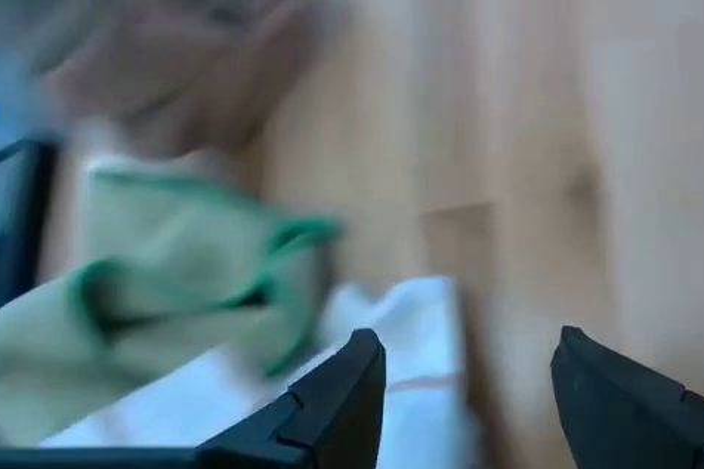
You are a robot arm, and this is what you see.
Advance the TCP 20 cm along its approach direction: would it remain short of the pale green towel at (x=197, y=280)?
no
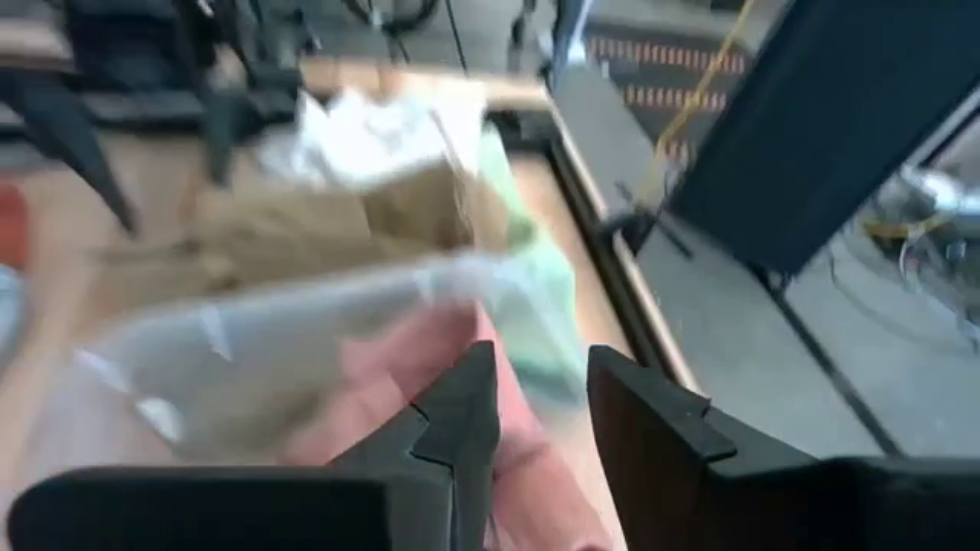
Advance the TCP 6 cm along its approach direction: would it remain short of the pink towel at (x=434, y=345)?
yes
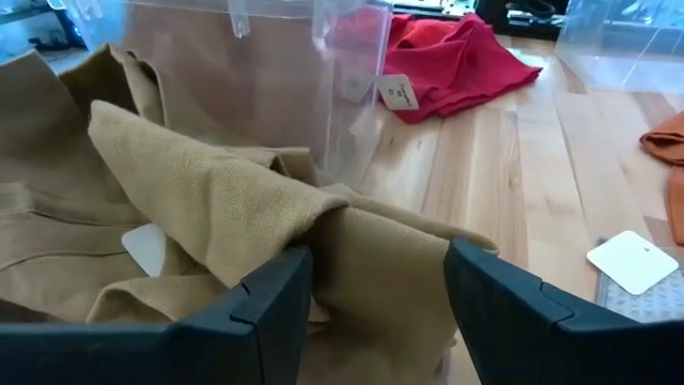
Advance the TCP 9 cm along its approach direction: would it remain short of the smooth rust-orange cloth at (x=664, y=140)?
yes
